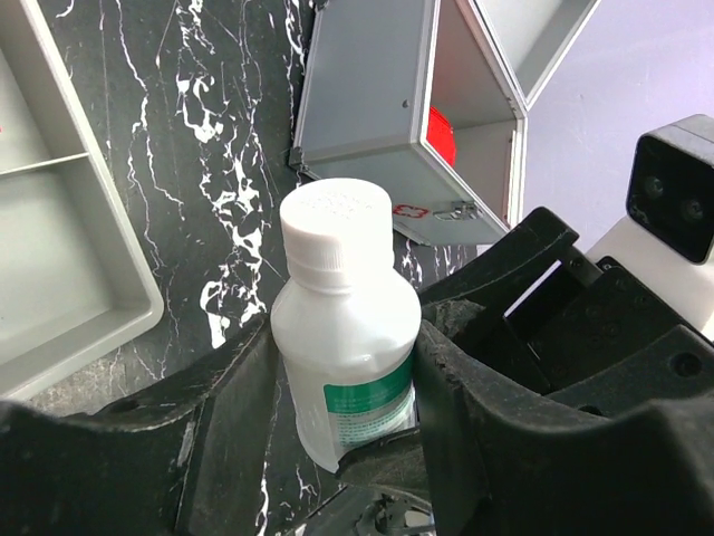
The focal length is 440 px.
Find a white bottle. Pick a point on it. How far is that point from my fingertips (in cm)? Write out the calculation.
Where the fingertips would meet: pixel (343, 326), depth ≈ 14.9 cm
White bottle: pixel (346, 317), depth ≈ 11.5 cm
Ahead = object depth − fingertip depth = 11.5 − 14.9 = -3.4 cm
Right of the fingertips ≈ 0.1 cm
Down from the fingertips ≈ -0.7 cm
Total distance = √(ahead² + right² + down²) = √((-3.4)² + 0.1² + (-0.7)²) = 3.5 cm
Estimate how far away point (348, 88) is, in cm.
33.1
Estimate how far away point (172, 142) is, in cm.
26.8
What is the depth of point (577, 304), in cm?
17.7
